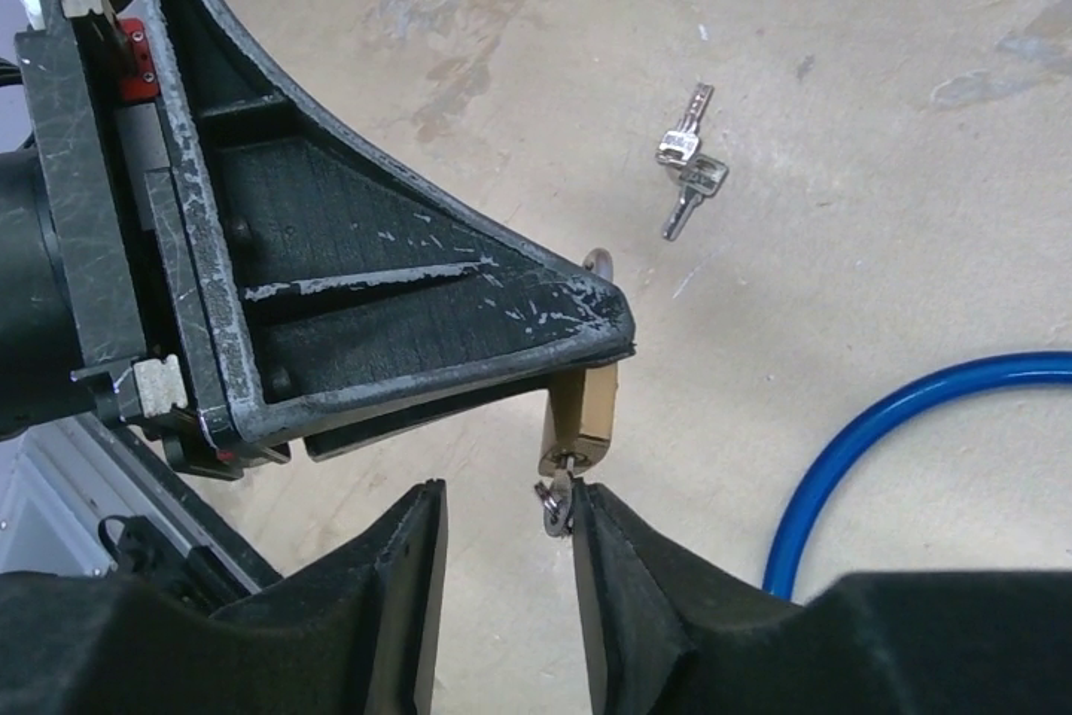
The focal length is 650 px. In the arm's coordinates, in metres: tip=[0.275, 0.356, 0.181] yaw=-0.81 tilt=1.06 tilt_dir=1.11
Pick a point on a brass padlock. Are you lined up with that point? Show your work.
Brass padlock: at (582, 388)
Where the gripper would land if it went straight down: (707, 472)
Gap right in the picture ≈ 0.019 m (measured parallel to the ground, though from here the point appears left of the landing spot)
Gap up in the picture ≈ 0.021 m
Picture right, in the arm's axes = (cos(yaw), sin(yaw)) = (cos(-0.81), sin(-0.81)) = (0.689, -0.724)
Picture up, in the arm's axes = (-sin(yaw), cos(yaw)) = (0.724, 0.689)
Move = gap right × picture right + gap up × picture up = 0.019 × (0.689, -0.724) + 0.021 × (0.724, 0.689) = (0.028, 0.001) m
New position = tip + move = (0.275, 0.356) + (0.028, 0.001) = (0.303, 0.357) m
Length of the move = √(0.028² + 0.001²) = 0.028 m
Lined up (within 0.02 m)? 0.028 ≥ 0.02, so no
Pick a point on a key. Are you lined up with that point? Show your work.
Key: at (679, 145)
Where the gripper would land if it went straight down: (707, 472)
Gap right in the picture ≈ -0.004 m
Gap up in the picture ≈ 0.153 m
Picture right, in the arm's axes = (cos(yaw), sin(yaw)) = (cos(-0.81), sin(-0.81)) = (0.689, -0.724)
Picture up, in the arm's axes = (-sin(yaw), cos(yaw)) = (0.724, 0.689)
Move = gap right × picture right + gap up × picture up = -0.004 × (0.689, -0.724) + 0.153 × (0.724, 0.689) = (0.108, 0.108) m
New position = tip + move = (0.275, 0.356) + (0.108, 0.108) = (0.383, 0.464) m
Length of the move = √(0.108² + 0.108²) = 0.153 m
Lined up (within 0.02 m)? 0.153 ≥ 0.02, so no
